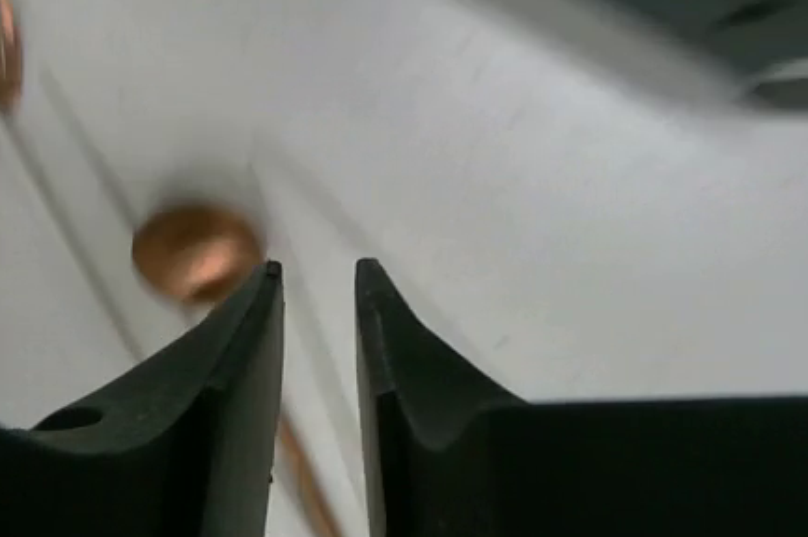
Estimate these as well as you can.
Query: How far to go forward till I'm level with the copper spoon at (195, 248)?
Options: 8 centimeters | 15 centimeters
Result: 8 centimeters
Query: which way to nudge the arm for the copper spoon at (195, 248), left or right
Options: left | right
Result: left
